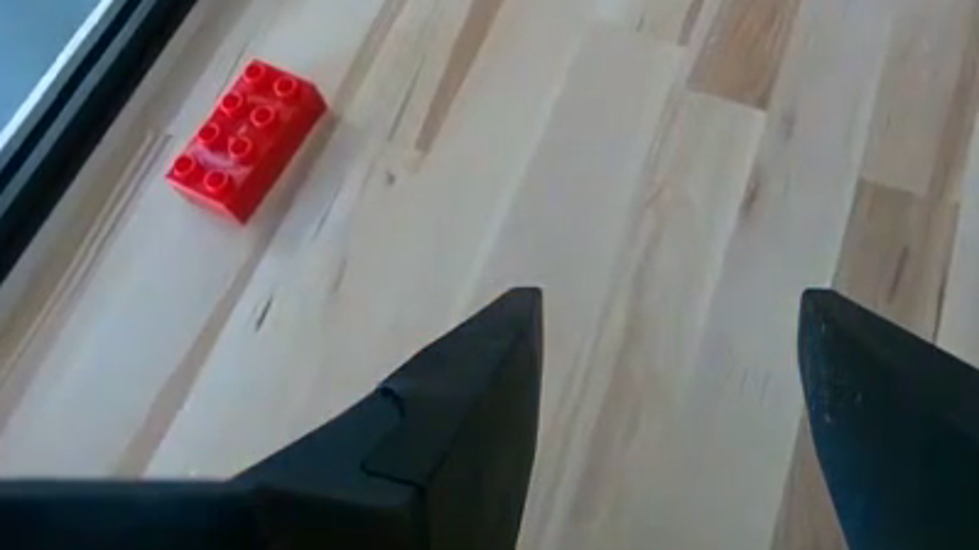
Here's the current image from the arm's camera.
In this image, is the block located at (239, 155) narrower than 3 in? Yes.
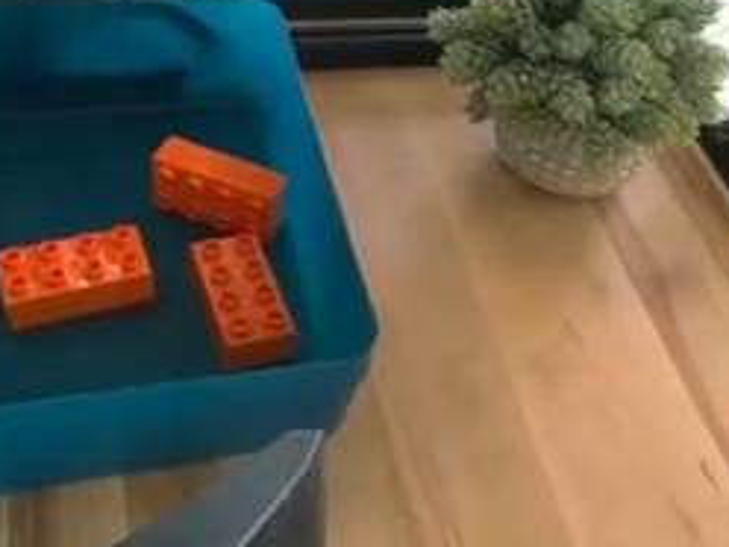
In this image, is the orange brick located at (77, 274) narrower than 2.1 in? Yes.
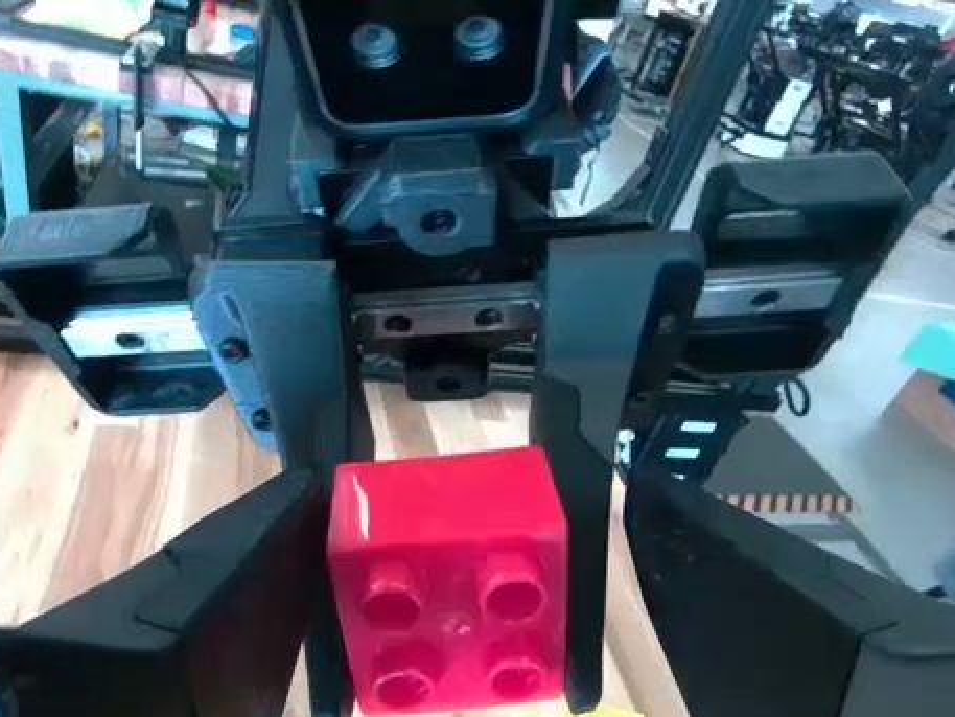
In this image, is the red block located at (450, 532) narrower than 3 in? Yes.
